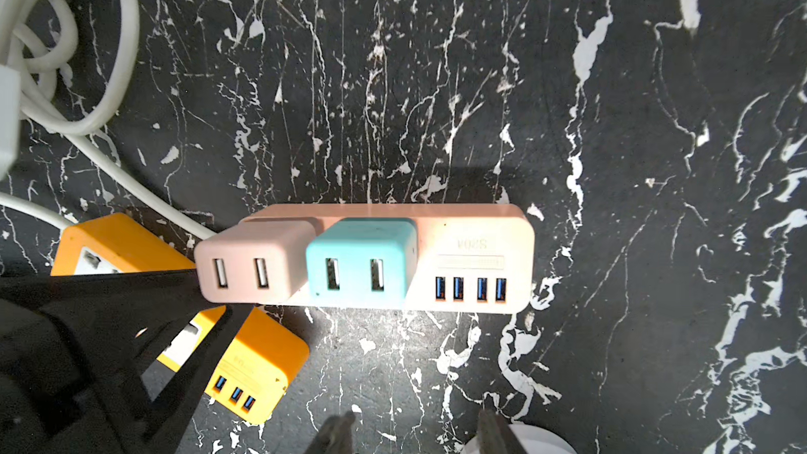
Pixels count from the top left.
Give the horizontal offset in the image from the fingertips to the teal plug located at (363, 254). 2.3 centimeters to the left
How far ahead along the tool axis is the teal plug located at (363, 254) from the TCP? 6.2 centimeters
To line the tool tip up with the teal plug located at (363, 254), do you move up or down in the image? up
